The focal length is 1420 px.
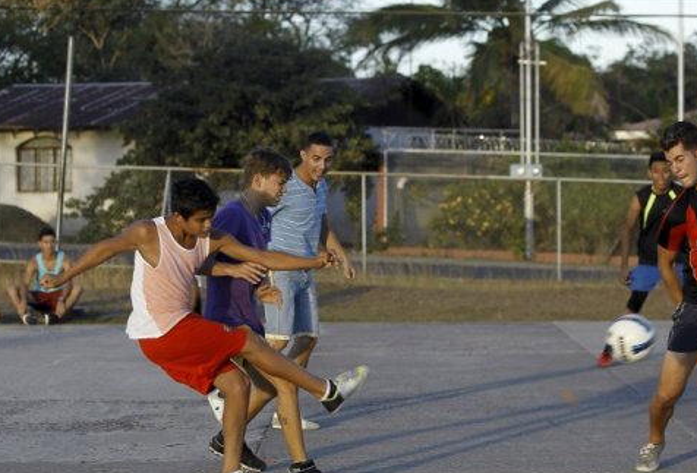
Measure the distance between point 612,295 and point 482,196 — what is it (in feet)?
22.7

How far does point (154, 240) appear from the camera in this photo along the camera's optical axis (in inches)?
273

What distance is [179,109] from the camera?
105 ft

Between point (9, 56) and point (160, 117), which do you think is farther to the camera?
point (9, 56)

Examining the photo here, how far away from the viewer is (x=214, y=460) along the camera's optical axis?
813 cm

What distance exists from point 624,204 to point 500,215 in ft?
7.69

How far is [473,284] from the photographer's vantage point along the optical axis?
21.6 metres

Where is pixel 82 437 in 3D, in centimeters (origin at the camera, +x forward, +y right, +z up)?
(893, -167, -126)

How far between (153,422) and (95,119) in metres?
28.9

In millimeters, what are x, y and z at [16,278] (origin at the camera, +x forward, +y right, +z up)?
(21342, -4982, -637)

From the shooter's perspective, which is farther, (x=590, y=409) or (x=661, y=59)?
(x=661, y=59)

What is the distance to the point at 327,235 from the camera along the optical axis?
375 inches

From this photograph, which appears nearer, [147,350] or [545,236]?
[147,350]

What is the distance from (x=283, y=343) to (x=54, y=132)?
30.3m

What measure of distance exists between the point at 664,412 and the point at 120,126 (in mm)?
27084

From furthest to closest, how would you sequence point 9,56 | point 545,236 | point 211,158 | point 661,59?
point 661,59, point 9,56, point 211,158, point 545,236

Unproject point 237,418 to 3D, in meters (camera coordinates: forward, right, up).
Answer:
(7.04, -0.55, -0.90)

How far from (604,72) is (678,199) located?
2119 inches

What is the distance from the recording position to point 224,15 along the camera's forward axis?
52.5 metres

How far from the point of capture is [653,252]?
12.2 metres

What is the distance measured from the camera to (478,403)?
10.2 m

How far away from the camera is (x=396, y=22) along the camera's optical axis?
37152mm

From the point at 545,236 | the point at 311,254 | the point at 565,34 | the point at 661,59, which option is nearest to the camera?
the point at 311,254
